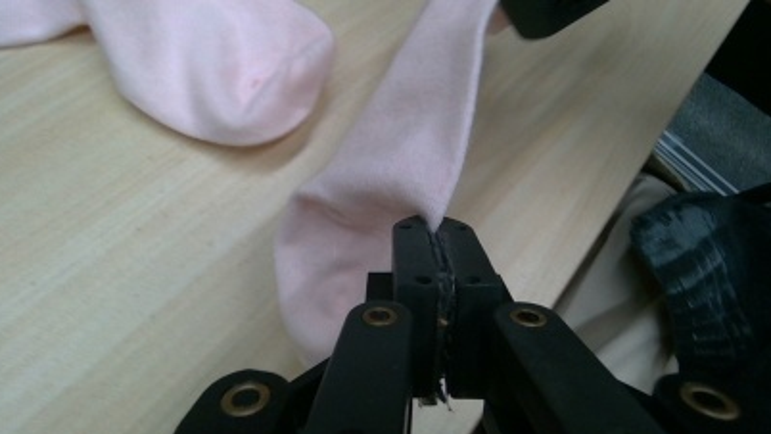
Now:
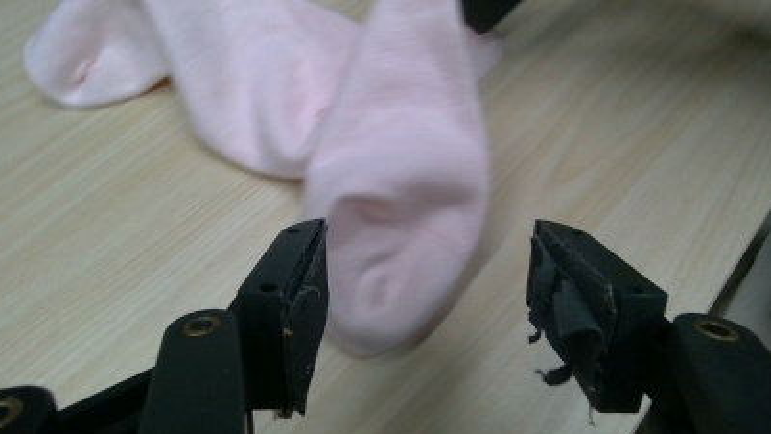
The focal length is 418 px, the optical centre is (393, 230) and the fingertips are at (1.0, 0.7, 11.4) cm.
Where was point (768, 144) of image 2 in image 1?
[623, 149]
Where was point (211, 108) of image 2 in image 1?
[140, 67]
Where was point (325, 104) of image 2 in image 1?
[261, 75]
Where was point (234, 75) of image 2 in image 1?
[165, 36]
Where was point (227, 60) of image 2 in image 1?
[156, 18]
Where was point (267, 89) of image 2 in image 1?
[201, 54]
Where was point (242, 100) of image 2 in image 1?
[174, 63]
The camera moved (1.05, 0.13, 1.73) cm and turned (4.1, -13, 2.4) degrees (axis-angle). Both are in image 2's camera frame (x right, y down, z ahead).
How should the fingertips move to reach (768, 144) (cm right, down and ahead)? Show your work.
Match in image 1: (623, 149)
Lens distortion: small
With the camera's turn undone = (623, 149) rotated by (-4.1, 13, -2.4) degrees = (759, 155)
Shift in y = 155 - 144 = 11 px
Pixels from centre = 155 - 230 = -75 px
Depth = (focal length * move down - pixels from centre * move ahead) / shift = (418 * 0.13 - (-75) * 1.73) / 11 = (54.34 - (-129.75)) / 11 = 184.09 / 11 = 16.7 cm
Right of the camera = (x - centre x) * depth / focal length = (768 - 393) * 16.7 / 418 = 15.0 cm
Down from the camera = (y - centre y) * depth / focal length = (144 - 230) * 16.7 / 418 = -3.4 cm
Offset = (right, down, depth) - fingertips = (15.0, -3.4, 16.7) - (1.0, 0.7, 11.4) = (14.0, -4.1, 5.3) cm
Between the fingers? no
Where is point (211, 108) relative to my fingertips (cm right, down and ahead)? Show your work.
Match in image 1: (140, 67)
Lens distortion: small
With the camera's turn undone = (140, 67) rotated by (-4.1, 13, -2.4) degrees = (255, 122)
Shift in x = 255 - 211 = 44 px
Pixels from centre = 255 - 393 = -138 px
Depth = (focal length * move right - pixels from centre * move ahead) / shift = (418 * 1.05 - (-138) * 1.73) / 44 = (438.9 - (-238.74)) / 44 = 677.64 / 44 = 15.4 cm
Right of the camera = (x - centre x) * depth / focal length = (211 - 393) * 15.4 / 418 = -6.7 cm
Down from the camera = (y - centre y) * depth / focal length = (108 - 230) * 15.4 / 418 = -4.5 cm
Offset = (right, down, depth) - fingertips = (-6.7, -4.5, 15.4) - (1.0, 0.7, 11.4) = (-7.7, -5.2, 4.0) cm
Between the fingers? no
